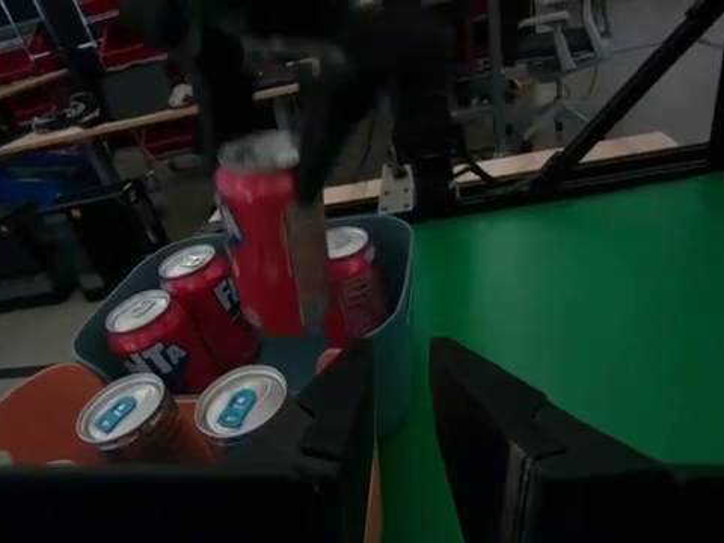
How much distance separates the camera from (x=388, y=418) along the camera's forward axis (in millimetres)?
377

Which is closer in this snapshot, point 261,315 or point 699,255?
point 261,315

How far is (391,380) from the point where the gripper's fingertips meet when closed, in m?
0.255

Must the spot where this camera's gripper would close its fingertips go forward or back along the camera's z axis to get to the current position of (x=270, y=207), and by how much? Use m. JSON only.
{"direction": "forward", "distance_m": 0.169}

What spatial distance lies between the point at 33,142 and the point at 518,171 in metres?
2.758

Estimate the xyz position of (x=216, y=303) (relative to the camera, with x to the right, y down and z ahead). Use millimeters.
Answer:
(-132, 29, 440)

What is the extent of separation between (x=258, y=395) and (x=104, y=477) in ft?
0.779

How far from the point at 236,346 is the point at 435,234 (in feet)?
0.986

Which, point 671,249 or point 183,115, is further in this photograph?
point 183,115

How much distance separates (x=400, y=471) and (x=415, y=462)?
0.013m

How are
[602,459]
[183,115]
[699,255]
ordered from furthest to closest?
1. [183,115]
2. [699,255]
3. [602,459]

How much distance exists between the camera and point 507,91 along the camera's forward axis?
316.7 centimetres

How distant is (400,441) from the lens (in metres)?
0.379

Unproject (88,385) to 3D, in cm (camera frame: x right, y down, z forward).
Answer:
(-21.0, 8.7, 36.6)

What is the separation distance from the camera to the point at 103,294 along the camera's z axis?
2.548 m

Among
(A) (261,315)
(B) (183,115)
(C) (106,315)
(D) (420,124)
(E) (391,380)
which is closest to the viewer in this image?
(A) (261,315)

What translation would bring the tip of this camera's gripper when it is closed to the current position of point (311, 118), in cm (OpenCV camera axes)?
(-3.4, -10.0, 14.6)

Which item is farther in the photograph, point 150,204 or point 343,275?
point 150,204

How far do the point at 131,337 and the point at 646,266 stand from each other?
0.482 meters

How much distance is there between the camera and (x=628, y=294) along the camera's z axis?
1.523ft

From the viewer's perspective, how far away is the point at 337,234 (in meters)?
0.435

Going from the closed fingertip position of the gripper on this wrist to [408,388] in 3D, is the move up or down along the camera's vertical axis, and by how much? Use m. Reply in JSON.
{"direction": "down", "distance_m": 0.073}

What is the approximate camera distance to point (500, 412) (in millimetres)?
70

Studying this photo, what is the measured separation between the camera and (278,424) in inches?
2.62

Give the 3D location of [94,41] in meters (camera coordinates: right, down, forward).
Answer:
(-1.891, -1.624, 3.393)

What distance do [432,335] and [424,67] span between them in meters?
0.297

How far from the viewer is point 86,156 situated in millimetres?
2969
